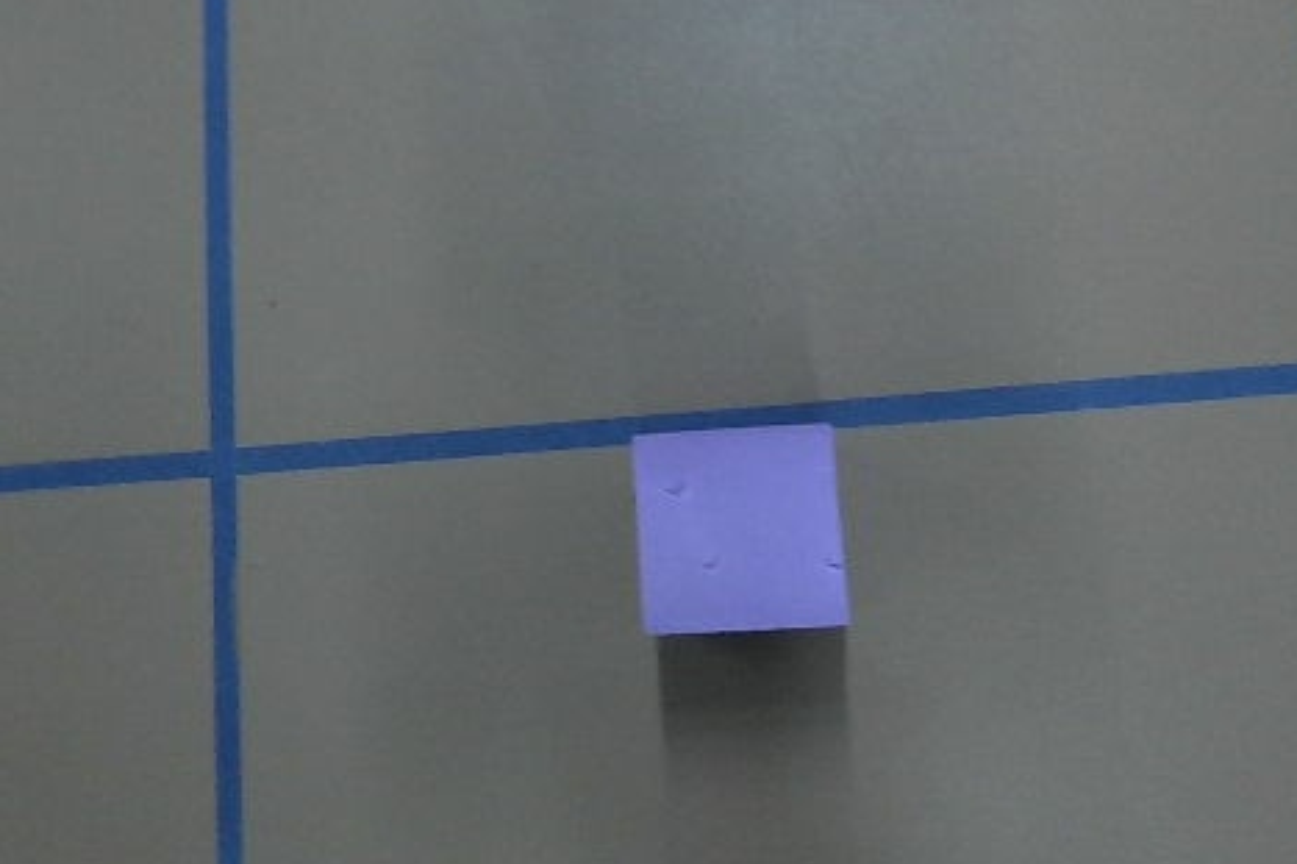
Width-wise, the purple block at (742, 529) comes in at 6.0 cm.
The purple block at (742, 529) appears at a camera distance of 38.5 cm.
